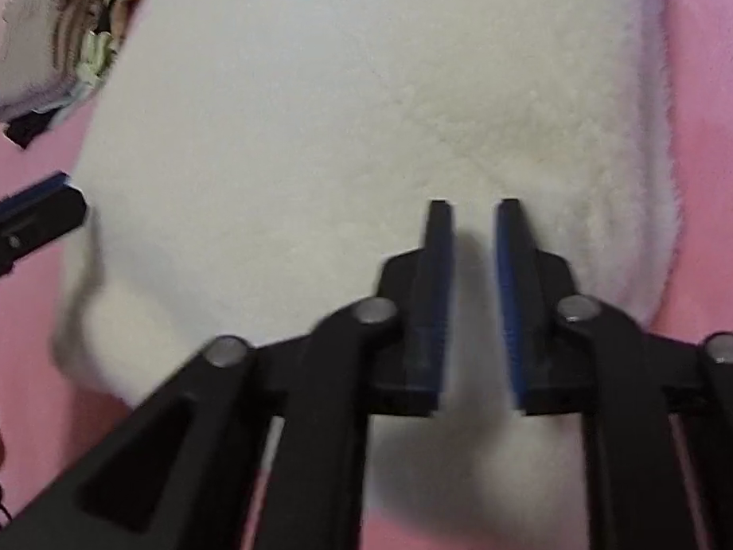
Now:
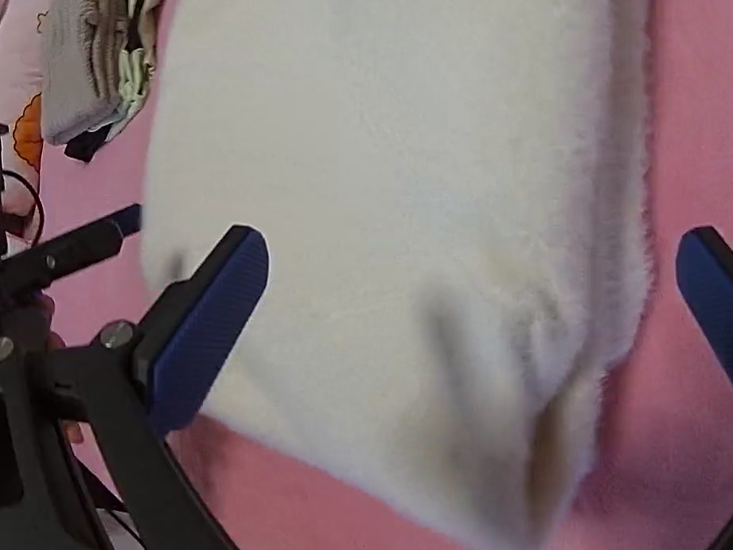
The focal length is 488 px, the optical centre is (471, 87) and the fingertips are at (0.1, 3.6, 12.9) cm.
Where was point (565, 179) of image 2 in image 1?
[605, 103]
